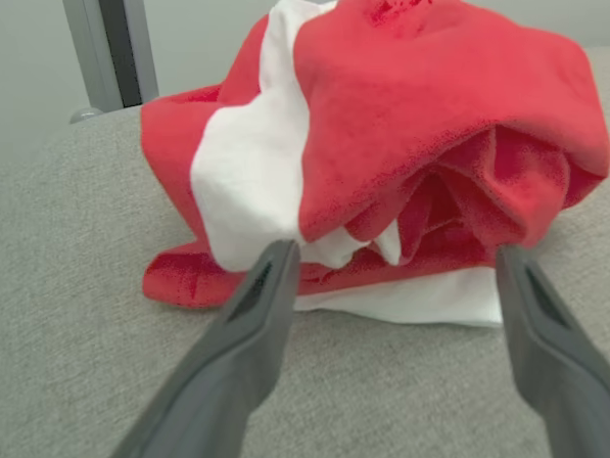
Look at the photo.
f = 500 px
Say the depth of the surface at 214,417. 0.073 m
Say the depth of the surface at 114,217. 0.252 m
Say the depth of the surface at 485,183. 0.114 m
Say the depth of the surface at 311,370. 0.163 m
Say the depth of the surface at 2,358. 0.205 m
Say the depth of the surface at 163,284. 0.191 m
